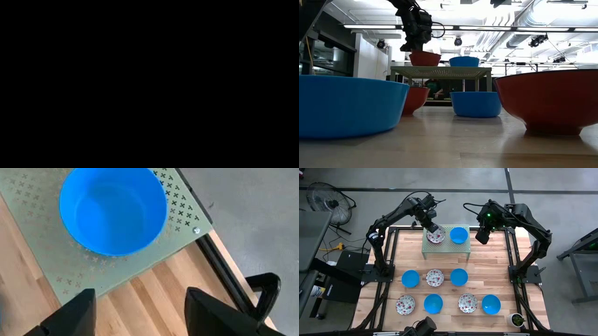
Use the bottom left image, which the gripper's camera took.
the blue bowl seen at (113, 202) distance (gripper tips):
26.2 cm
